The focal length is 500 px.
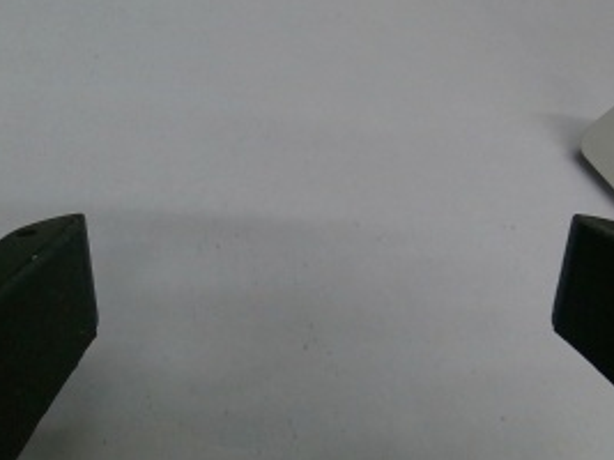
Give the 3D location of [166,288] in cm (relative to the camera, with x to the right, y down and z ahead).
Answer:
(-3.4, 1.4, 12.0)

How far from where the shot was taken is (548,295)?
157 millimetres

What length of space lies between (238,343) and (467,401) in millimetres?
61

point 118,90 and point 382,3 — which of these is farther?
point 382,3

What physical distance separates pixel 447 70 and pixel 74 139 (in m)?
0.145

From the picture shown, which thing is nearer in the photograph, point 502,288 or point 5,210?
point 5,210

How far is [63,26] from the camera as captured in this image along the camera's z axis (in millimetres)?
153

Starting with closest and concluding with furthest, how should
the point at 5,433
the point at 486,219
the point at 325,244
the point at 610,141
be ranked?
the point at 5,433 < the point at 325,244 < the point at 486,219 < the point at 610,141

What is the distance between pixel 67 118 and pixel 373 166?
0.092 m

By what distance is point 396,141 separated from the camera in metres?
0.172

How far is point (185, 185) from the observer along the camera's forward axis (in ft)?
0.447

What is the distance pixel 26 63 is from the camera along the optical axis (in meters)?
0.142

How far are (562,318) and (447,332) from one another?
4.5cm

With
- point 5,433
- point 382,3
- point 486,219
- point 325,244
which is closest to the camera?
point 5,433

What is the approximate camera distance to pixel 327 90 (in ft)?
0.574

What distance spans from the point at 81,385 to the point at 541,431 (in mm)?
114

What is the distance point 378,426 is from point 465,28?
7.18 inches

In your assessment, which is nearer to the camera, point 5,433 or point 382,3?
point 5,433

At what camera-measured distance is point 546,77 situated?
0.226m

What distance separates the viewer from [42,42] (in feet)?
0.483

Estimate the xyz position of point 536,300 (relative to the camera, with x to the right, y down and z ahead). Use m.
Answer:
(0.070, 0.021, 0.154)

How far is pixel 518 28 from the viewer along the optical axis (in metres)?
0.242

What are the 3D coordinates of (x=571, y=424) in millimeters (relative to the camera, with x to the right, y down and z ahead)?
(71, 52, 135)
